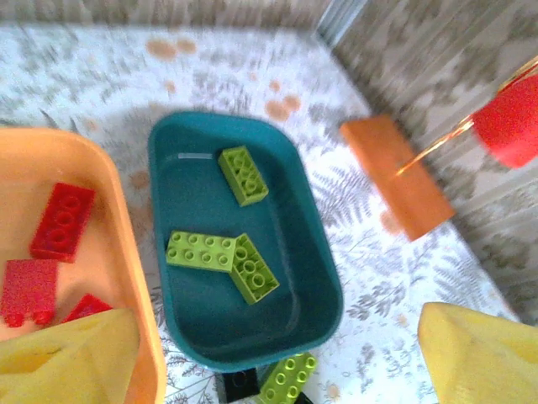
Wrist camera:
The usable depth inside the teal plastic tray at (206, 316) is 6.4 cm.
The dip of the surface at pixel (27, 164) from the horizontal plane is 81 degrees.
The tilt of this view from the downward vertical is 39 degrees.
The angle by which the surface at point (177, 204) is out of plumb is 87 degrees.
